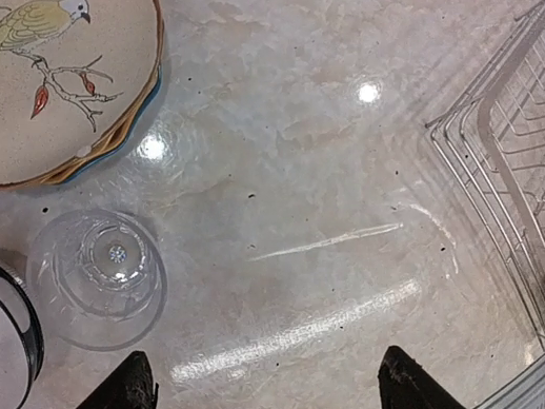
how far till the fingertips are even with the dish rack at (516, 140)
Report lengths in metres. around 0.287 metres
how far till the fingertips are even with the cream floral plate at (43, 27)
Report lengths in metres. around 0.173 metres
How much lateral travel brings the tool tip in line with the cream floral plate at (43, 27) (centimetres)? 14.9 centimetres left
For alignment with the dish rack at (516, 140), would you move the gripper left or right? right
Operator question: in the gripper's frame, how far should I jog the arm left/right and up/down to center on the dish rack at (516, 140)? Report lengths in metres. 0.301 metres right / 0.028 metres down
